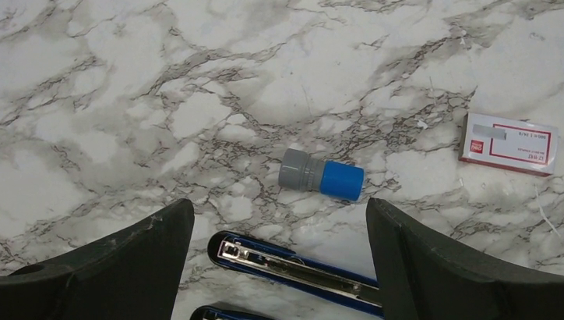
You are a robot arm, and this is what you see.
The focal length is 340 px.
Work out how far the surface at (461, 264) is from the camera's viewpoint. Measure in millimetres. 74
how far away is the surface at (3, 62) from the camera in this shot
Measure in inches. 14.7
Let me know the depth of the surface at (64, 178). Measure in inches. 12.9
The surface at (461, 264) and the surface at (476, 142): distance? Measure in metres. 0.223
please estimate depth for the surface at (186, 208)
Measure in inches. 5.6
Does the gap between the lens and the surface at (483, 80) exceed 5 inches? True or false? True
